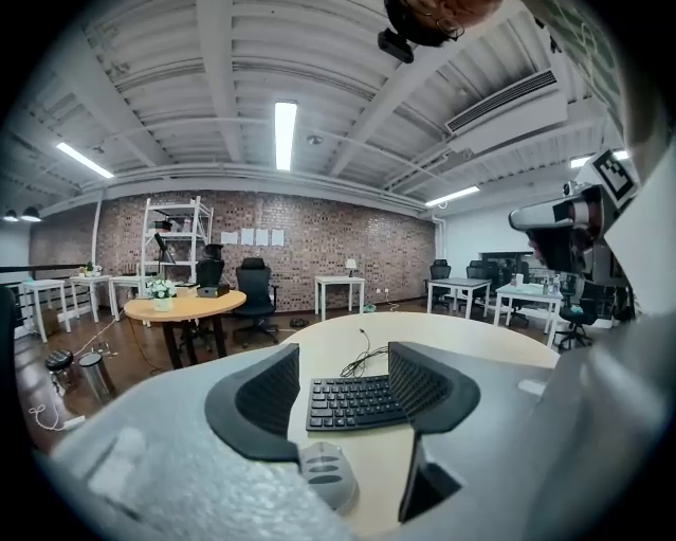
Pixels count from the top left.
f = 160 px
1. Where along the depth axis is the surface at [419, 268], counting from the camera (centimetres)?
The depth is 424.5 cm.
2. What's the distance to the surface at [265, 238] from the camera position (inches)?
Roughly 109.1 in.
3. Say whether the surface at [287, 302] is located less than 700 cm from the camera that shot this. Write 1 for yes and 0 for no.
1
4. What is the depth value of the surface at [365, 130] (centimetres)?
I'd estimate 154.5 cm.
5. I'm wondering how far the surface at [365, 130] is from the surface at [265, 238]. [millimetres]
Straight line: 2363 mm.
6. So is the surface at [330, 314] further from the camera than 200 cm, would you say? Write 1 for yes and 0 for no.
1
